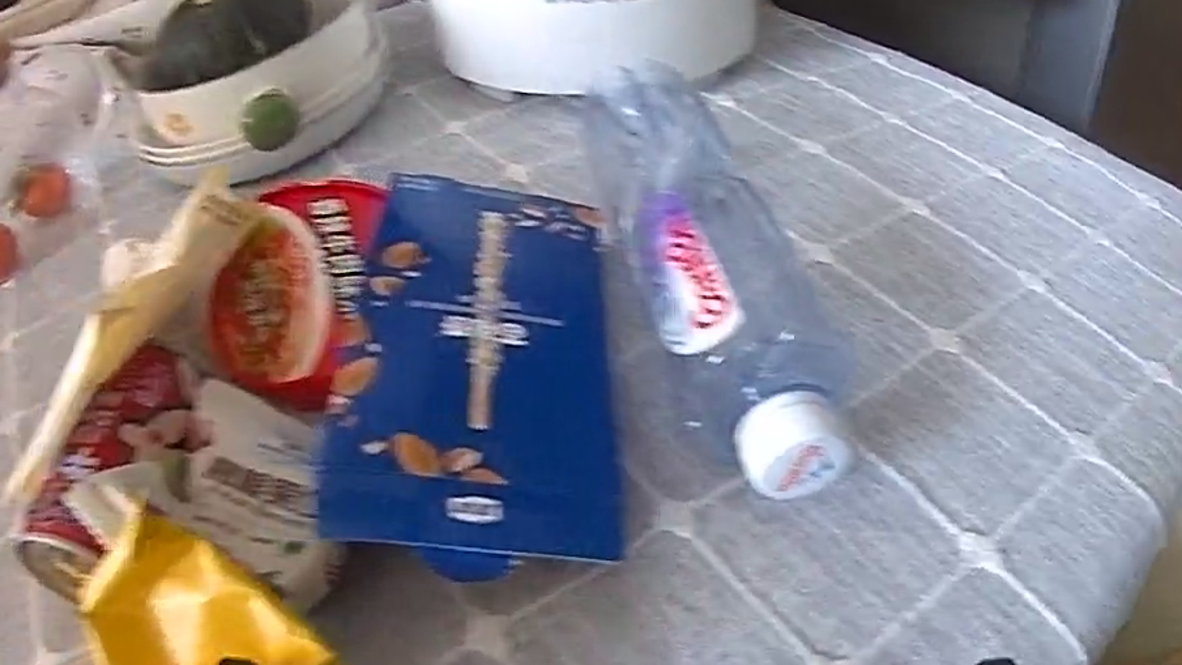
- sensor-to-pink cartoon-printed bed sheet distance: No pink cartoon-printed bed sheet in view
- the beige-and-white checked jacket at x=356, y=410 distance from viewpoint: Beige-and-white checked jacket not found
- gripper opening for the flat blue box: 3.5 in
